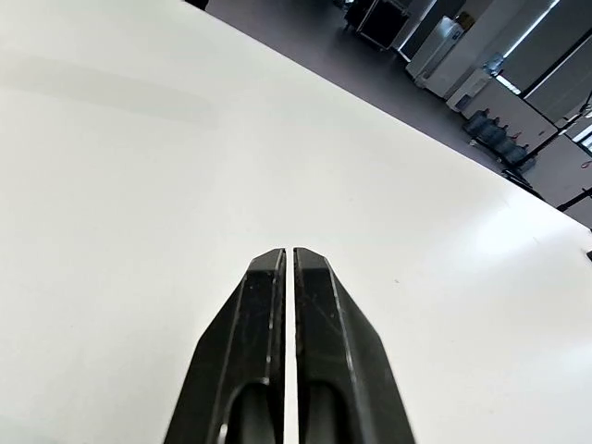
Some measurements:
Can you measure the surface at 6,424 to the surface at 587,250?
91.5cm or so.
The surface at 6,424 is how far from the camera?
It's about 7.9cm away.
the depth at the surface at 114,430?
Looks like 9.1cm.
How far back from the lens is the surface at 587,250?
Looks like 61.7cm.
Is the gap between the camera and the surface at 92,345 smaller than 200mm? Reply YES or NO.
YES
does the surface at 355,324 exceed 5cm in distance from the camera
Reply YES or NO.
YES
